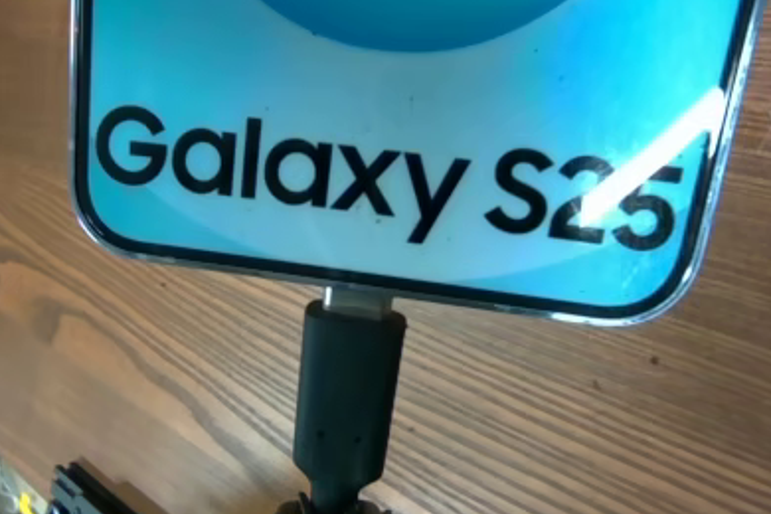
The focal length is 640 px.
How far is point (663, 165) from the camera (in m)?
0.07
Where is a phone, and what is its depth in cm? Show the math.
Pixel: (396, 121)
Endpoints: (74, 133), (732, 133)
Size in pixels = 732 - 74 = 658 px
Physical size ≈ 7.0 cm
Distance = focal length * physical size / size in pixels = 640 * 7.0 / 658 = 6.8 cm
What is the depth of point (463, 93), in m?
0.07
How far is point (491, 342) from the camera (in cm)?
32.8
